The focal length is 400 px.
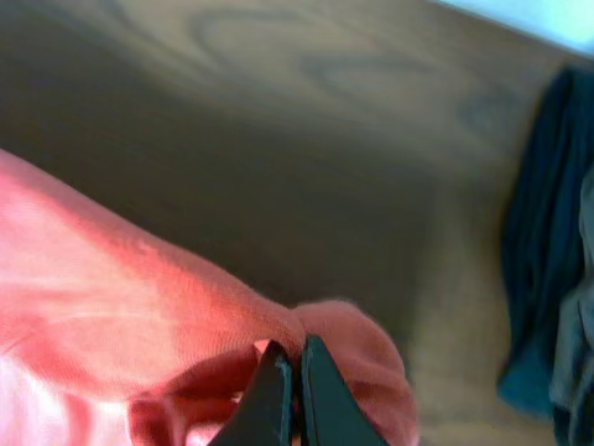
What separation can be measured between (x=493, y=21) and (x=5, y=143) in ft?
1.391

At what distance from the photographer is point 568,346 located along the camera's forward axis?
0.231 metres

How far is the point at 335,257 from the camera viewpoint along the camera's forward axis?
0.310 metres

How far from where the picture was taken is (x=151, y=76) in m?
0.334

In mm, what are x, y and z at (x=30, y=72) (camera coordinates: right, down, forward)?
(-224, -126, 332)

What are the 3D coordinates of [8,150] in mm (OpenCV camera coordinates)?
(-233, -58, 319)

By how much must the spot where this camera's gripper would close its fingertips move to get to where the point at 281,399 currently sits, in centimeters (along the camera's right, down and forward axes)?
(-0.1, -0.6, -3.0)

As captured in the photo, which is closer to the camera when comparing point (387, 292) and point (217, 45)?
point (387, 292)

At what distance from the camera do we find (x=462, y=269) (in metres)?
0.310

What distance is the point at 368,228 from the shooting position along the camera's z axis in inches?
12.39

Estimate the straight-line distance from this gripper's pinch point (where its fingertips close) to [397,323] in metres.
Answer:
0.225

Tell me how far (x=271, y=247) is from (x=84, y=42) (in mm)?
238

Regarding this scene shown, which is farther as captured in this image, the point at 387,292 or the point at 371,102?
the point at 371,102

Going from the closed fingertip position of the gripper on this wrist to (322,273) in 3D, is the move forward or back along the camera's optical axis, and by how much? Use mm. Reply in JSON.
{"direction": "forward", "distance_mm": 213}

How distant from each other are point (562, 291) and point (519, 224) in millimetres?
65

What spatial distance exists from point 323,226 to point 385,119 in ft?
0.339

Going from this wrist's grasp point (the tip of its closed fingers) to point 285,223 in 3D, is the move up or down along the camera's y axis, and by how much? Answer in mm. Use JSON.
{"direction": "up", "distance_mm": 34}

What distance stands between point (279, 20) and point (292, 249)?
0.199 metres

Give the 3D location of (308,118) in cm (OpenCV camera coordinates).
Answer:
(1.0, -8.6, 33.0)

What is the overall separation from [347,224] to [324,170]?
0.047 meters

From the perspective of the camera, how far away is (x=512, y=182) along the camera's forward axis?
0.323 meters

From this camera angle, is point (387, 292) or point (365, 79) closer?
point (387, 292)

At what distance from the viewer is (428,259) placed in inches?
12.26

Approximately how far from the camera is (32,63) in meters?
0.333

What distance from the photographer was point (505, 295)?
307 millimetres
